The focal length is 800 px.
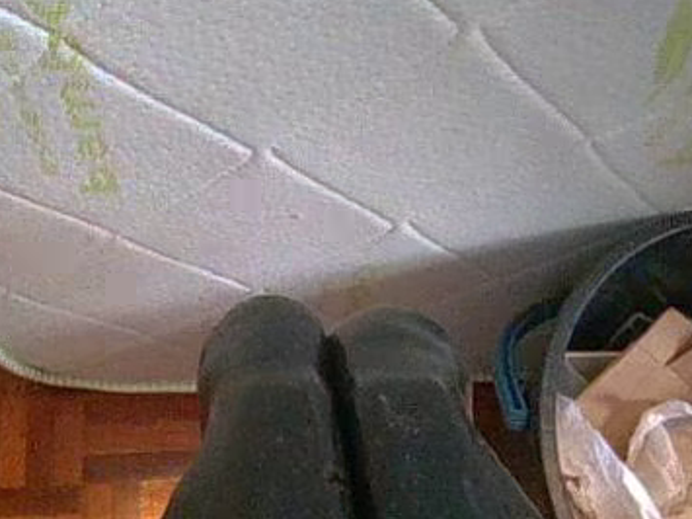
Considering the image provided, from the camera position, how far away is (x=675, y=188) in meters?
0.455

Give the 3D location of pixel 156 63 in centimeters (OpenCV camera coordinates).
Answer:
(-7.7, -7.9, 31.7)

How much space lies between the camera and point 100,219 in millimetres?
416

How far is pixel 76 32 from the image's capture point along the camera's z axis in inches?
11.70

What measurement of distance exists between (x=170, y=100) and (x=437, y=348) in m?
0.277

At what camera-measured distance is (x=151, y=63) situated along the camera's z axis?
1.040 ft

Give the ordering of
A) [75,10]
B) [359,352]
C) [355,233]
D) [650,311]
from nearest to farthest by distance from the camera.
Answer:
[359,352] < [75,10] < [355,233] < [650,311]

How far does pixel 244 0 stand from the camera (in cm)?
29.5

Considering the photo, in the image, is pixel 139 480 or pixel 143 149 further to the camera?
pixel 139 480

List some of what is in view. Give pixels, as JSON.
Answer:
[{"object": "bin", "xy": [572, 348]}]

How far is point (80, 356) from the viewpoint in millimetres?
599

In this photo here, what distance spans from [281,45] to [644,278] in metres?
0.311

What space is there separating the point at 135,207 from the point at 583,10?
0.762 ft

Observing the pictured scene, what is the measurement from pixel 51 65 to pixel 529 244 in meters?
0.304

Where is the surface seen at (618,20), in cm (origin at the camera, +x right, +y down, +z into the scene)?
(10.7, -9.4, 32.9)

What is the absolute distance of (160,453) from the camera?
2.263ft

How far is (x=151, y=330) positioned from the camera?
0.562 meters

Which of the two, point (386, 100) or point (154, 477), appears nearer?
point (386, 100)
